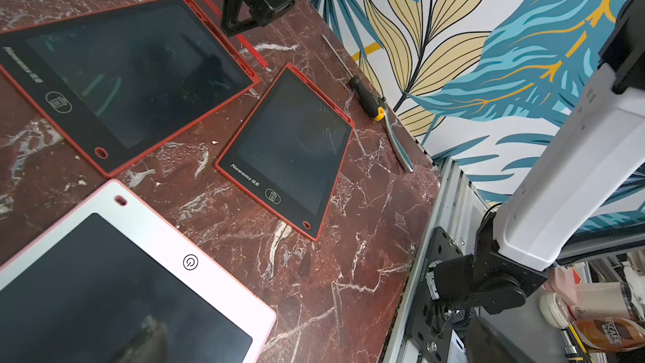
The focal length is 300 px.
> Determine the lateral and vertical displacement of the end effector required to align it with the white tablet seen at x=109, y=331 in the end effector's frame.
14.8 centimetres to the left, 11.1 centimetres down.
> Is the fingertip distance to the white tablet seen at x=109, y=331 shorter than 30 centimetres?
Yes.
